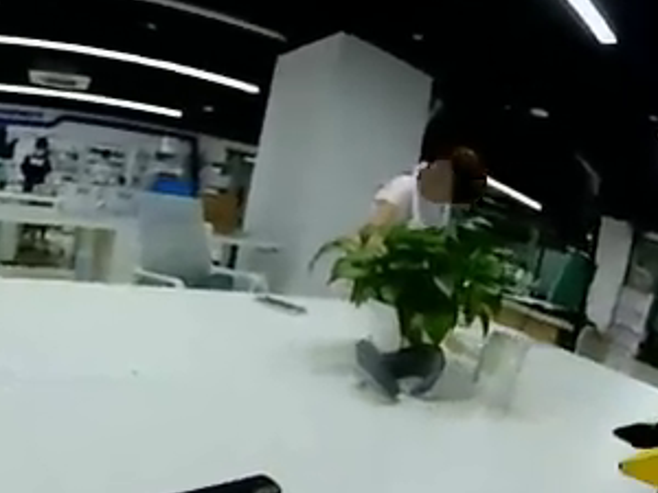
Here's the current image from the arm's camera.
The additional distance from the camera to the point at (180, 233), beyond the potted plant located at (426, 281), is 1.1 m.
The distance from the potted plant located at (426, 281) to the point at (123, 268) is 2.0 m.
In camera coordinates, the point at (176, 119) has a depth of 4.6 m.
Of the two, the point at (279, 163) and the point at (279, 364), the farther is the point at (279, 163).
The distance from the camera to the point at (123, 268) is 2.4 m.
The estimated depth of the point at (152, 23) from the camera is 3.1 m.
